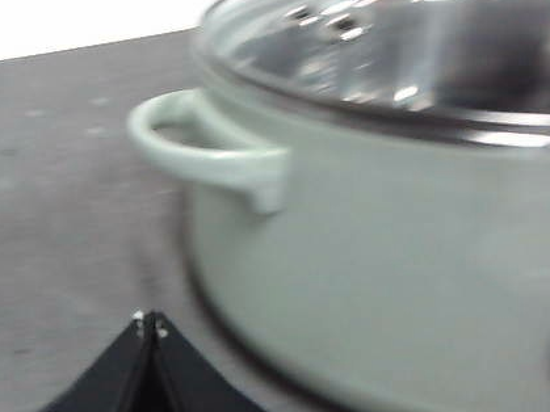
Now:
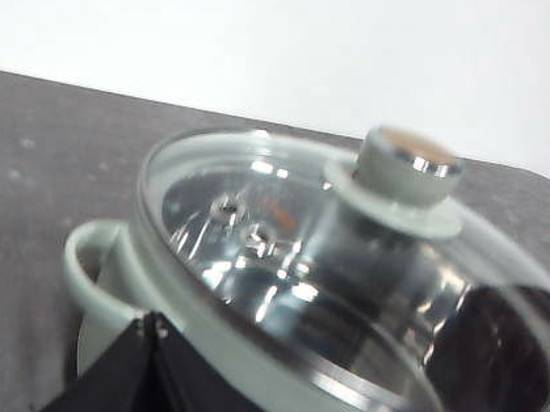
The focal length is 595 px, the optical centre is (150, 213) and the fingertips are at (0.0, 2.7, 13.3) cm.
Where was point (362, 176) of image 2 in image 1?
out of view
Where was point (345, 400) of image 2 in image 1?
[526, 148]
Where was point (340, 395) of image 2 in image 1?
[516, 142]
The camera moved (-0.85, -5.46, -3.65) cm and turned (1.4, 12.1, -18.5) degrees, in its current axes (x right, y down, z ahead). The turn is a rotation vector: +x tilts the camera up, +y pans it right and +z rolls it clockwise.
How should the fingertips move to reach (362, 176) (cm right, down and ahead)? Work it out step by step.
In image 1: out of view, so can't triangulate
Estimated depth ≈ 28.7 cm
Right of the camera = (x - centre x) * depth / focal length = (362 - 150) * 28.7 / 595 = 10.2 cm
Down from the camera = (y - centre y) * depth / focal length = (176 - 213) * 28.7 / 595 = -1.8 cm
From the fingertips = (right, down, depth) - fingertips = (10.2, -1.8, 28.7) - (0.0, 2.7, 13.3) = (10.2, -4.5, 15.4) cm
Would the fingertips close on that exact spot? no
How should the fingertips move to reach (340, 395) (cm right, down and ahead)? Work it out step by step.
In image 1: (516, 142)
Lens distortion: small
Without the rotation = (516, 142) rotated by (-1.4, -12.1, 18.5) degrees = (363, 252)
Parallax in y = 252 - 395 = -143 px
Pixels from centre = 252 - 213 = 39 px
Depth = (focal length * move down - pixels from centre * move ahead) / parallax = (595 * (-5.46) - 39 * (-3.65)) / (-143) = (-3248.7 - (-142.35)) / (-143) = -3106.35 / (-143) = 21.7 cm
Right of the camera = (x - centre x) * depth / focal length = (340 - 150) * 21.7 / 595 = 6.9 cm
Down from the camera = (y - centre y) * depth / focal length = (395 - 213) * 21.7 / 595 = 6.6 cm
From the fingertips = (right, down, depth) - fingertips = (6.9, 6.6, 21.7) - (0.0, 2.7, 13.3) = (6.9, 3.9, 8.4) cm
Would the fingertips close on that exact spot? no
